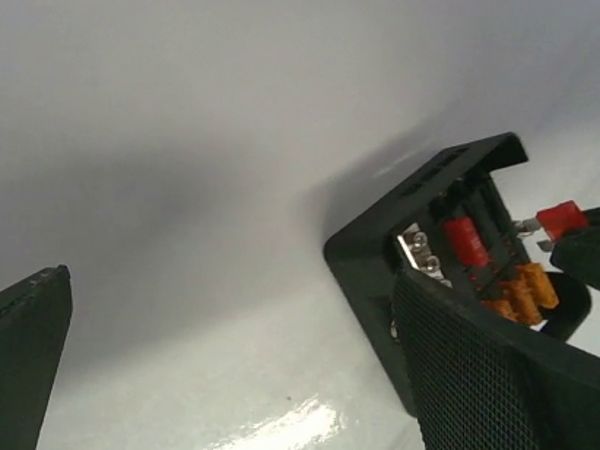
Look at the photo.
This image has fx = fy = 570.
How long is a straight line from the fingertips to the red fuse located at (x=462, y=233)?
I'd put it at 10.7 centimeters.
